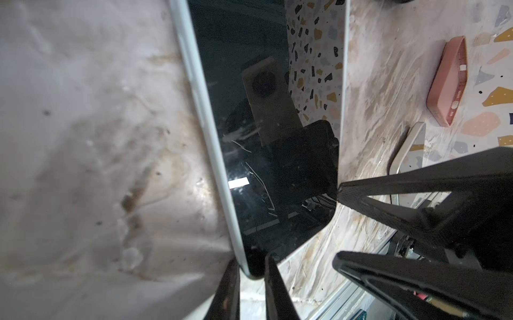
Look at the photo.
1. Is the pink open-shell phone case at (439, 108) leftward or rightward of the gripper? Answer in a sentence.
In the photo, the pink open-shell phone case at (439, 108) is found to the right of the gripper.
2. gripper pushed 0.3 m where it points... still short of the pink open-shell phone case at (439, 108)?
No
